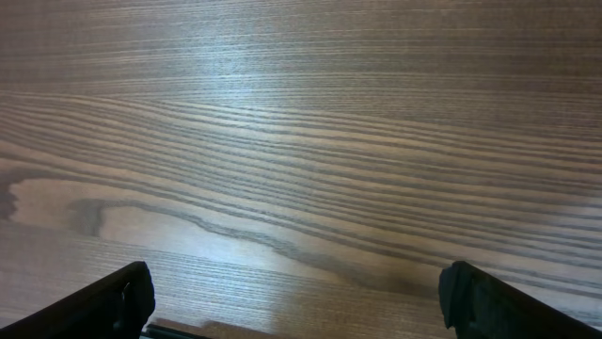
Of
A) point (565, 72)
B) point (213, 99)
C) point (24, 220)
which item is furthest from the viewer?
point (24, 220)

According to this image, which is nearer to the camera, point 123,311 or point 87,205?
point 123,311

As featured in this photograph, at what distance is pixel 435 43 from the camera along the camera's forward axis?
0.795 feet

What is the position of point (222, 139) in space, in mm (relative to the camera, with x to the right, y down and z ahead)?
(-76, -29, 289)

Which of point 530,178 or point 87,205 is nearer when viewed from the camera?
point 530,178

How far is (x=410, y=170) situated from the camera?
254mm

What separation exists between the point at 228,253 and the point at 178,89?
0.546 feet

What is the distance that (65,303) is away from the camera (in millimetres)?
66

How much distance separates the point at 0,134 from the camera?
1.151ft

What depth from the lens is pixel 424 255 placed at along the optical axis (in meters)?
0.257

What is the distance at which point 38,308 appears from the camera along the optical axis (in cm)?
35.9

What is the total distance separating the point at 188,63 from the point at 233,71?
0.048 m

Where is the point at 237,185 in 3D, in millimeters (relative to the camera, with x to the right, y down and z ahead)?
(-62, 14, 289)

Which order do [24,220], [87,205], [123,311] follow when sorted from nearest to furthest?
[123,311] → [87,205] → [24,220]

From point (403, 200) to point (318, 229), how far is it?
0.258 ft

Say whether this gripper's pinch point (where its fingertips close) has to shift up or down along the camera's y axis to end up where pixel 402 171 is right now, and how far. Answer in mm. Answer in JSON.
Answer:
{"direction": "up", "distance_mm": 32}

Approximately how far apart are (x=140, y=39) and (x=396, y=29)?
0.244 meters

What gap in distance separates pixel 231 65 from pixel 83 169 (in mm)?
203

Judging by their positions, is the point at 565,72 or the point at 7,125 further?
the point at 7,125

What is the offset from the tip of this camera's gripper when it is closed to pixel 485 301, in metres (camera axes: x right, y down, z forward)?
(0.048, 0.000, -0.017)

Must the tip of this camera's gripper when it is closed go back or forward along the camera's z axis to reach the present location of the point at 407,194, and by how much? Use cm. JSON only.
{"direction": "forward", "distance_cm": 16.1}

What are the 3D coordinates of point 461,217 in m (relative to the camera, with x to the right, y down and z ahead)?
(0.130, 0.039, 0.248)

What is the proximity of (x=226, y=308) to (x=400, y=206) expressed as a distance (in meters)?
0.196

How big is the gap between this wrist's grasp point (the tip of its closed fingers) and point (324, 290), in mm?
200

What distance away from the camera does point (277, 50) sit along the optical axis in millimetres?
271

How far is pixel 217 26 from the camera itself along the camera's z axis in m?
0.282

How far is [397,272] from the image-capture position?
263 mm
